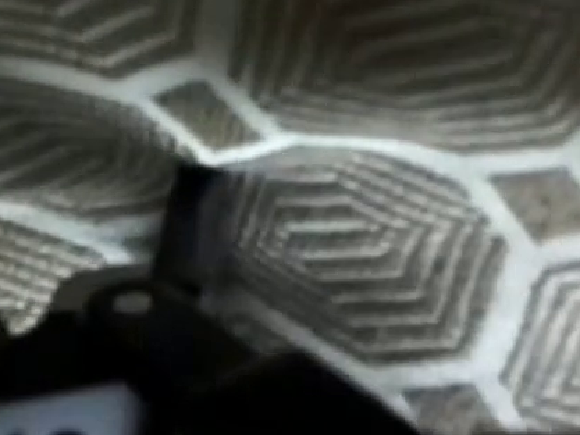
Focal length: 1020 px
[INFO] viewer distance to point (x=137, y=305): 116 mm.
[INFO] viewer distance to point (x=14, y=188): 156 mm.
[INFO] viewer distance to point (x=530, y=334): 155 mm.
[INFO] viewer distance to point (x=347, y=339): 158 mm.
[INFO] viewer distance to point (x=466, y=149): 142 mm.
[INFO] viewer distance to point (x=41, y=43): 140 mm.
